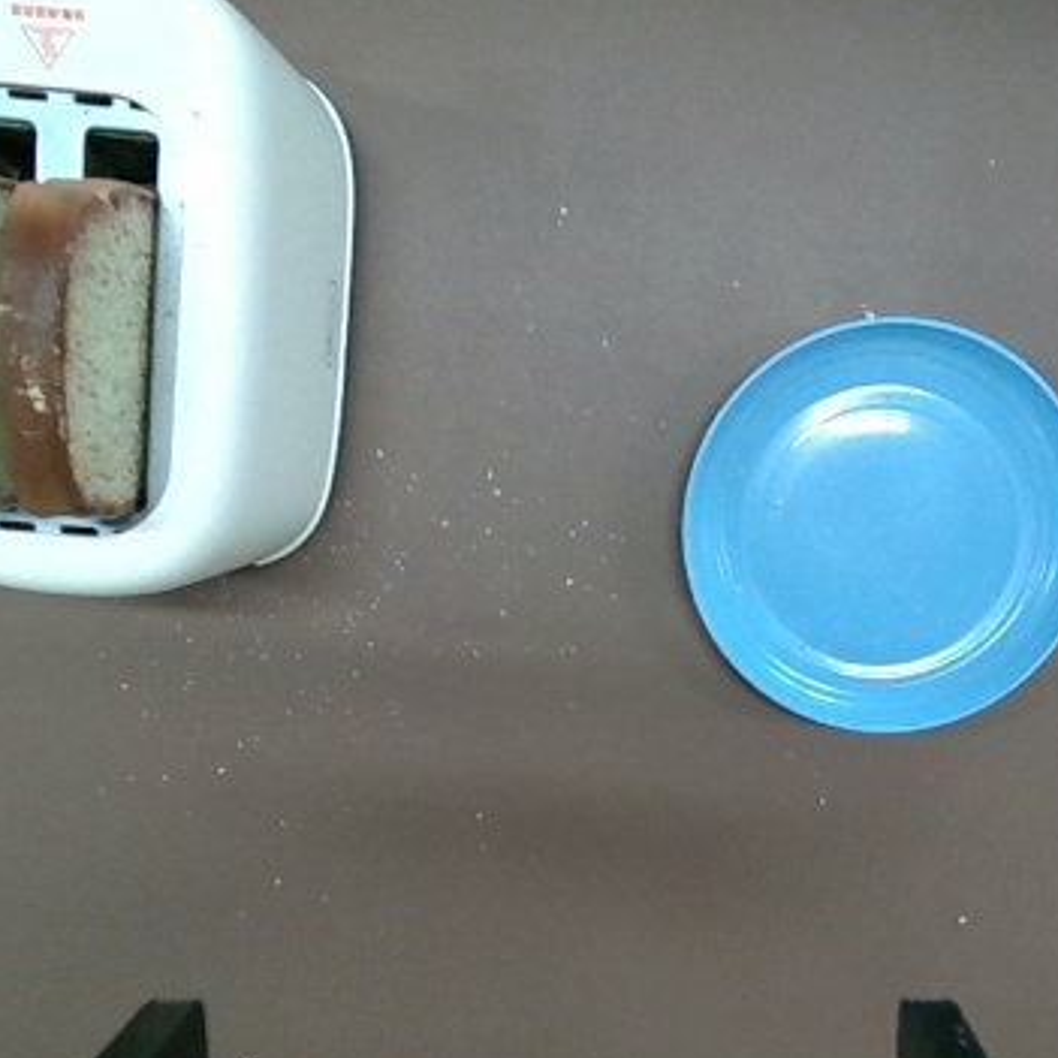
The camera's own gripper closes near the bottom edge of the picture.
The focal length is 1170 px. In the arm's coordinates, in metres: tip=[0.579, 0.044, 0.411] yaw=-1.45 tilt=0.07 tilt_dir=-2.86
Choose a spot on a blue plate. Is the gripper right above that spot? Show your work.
Blue plate: at (893, 486)
Spot straight below the gripper: (600, 576)
Error right in the image ≈ 0.143 m
Error up in the image ≈ 0.042 m
Image right, in the arm's axes = (cos(yaw), sin(yaw)) = (cos(-1.45), sin(-1.45)) = (0.121, -0.993)
Image up, in the arm's axes = (-sin(yaw), cos(yaw)) = (0.993, 0.121)
Move = error right · image right + error up · image up = 0.143 · (0.121, -0.993) + 0.042 · (0.993, 0.121) = (0.059, -0.137) m
New position = tip + move = (0.579, 0.044) + (0.059, -0.137) = (0.638, -0.093) m
Length of the move = √(0.059² + (-0.137)²) = 0.149 m
Lined up (within 0.02 m)? 0.149 ≥ 0.02, so no
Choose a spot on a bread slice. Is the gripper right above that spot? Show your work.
Bread slice: at (73, 251)
Spot straight below the gripper: (600, 576)
Error right in the image ≈ -0.143 m
Error up in the image ≈ 0.131 m
Image right, in the arm's axes = (cos(yaw), sin(yaw)) = (cos(-1.45), sin(-1.45)) = (0.121, -0.993)
Image up, in the arm's axes = (-sin(yaw), cos(yaw)) = (0.993, 0.121)
Move = error right · image right + error up · image up = -0.143 · (0.121, -0.993) + 0.131 · (0.993, 0.121) = (0.113, 0.158) m
New position = tip + move = (0.579, 0.044) + (0.113, 0.158) = (0.692, 0.202) m
Length of the move = √(0.113² + 0.158²) = 0.194 m
Lined up (within 0.02 m)? 0.194 ≥ 0.02, so no
